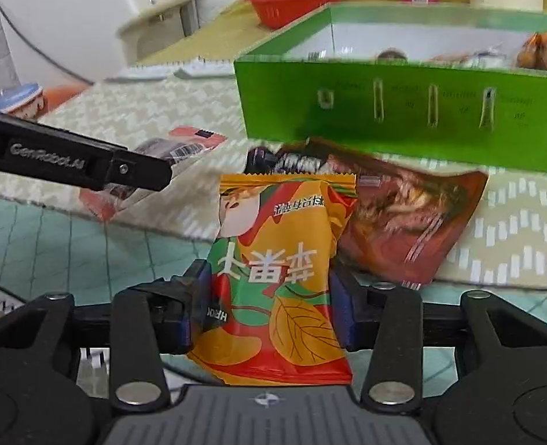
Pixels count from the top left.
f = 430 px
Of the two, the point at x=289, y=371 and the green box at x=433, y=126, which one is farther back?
The green box at x=433, y=126.
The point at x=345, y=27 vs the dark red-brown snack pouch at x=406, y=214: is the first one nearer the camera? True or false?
False.
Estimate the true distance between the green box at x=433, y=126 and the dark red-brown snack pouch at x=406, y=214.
3.1 inches.
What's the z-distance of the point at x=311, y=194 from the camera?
5.9 inches.
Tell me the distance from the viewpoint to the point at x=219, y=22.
31.9 inches.
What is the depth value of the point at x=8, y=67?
36.9 inches.
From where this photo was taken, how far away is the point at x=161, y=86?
19.9 inches.
